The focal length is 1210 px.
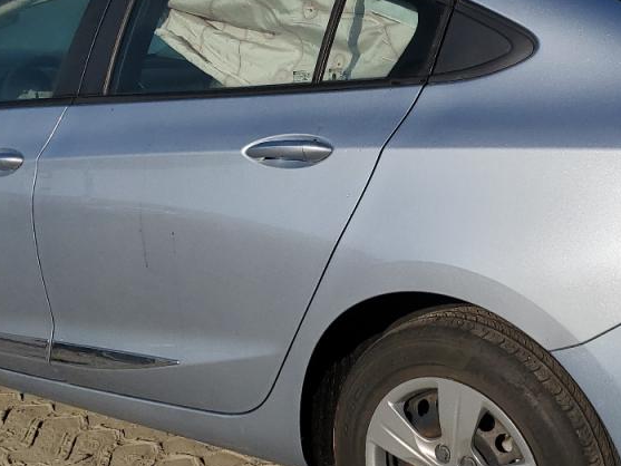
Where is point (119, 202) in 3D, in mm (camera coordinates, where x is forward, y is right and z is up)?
(3156, -487, 79)

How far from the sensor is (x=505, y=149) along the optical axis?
2.46 meters

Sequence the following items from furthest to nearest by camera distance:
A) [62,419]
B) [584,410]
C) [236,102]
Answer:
[62,419]
[236,102]
[584,410]

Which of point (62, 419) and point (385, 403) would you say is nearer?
point (385, 403)

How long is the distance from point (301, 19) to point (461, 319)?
0.92m

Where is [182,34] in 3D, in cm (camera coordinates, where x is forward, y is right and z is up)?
(329, -34, 54)

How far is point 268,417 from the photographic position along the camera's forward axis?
3016mm

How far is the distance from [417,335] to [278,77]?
0.79 m

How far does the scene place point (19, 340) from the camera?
3.61 meters

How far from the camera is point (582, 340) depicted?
2.34 m

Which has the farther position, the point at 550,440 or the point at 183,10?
the point at 183,10

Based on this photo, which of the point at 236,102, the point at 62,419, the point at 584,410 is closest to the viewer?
the point at 584,410

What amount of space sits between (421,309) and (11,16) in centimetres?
186

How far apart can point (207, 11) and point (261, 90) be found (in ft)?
1.30

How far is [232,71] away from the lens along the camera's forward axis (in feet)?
10.3

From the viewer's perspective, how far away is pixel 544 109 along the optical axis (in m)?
2.47

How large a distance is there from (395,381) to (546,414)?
15.7 inches

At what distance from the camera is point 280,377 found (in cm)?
293

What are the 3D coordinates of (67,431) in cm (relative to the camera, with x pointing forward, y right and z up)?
(410, -80, -66)

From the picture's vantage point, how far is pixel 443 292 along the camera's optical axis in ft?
8.28

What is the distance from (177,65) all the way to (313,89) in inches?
20.5

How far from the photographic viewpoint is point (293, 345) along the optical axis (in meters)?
2.87

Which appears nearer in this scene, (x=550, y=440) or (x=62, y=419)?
(x=550, y=440)
